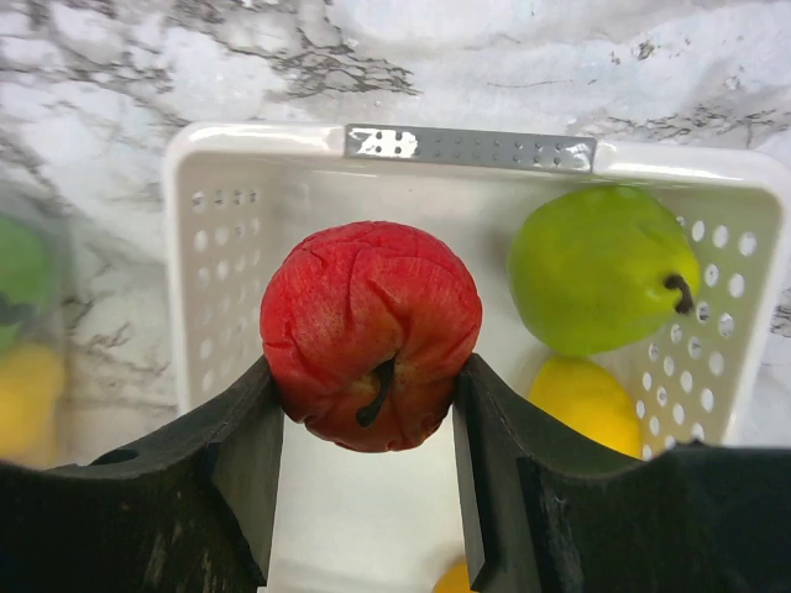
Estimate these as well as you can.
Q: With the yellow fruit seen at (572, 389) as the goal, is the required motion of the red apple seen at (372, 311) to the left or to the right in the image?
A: right
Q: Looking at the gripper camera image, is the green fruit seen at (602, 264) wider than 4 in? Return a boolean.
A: false
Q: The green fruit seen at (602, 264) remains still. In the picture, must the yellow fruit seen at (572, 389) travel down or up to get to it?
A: up
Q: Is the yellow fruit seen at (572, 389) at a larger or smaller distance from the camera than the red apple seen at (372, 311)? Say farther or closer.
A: farther
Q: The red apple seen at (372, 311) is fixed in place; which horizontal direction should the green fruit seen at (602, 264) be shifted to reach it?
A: left
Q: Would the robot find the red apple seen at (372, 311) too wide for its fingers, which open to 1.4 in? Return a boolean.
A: true
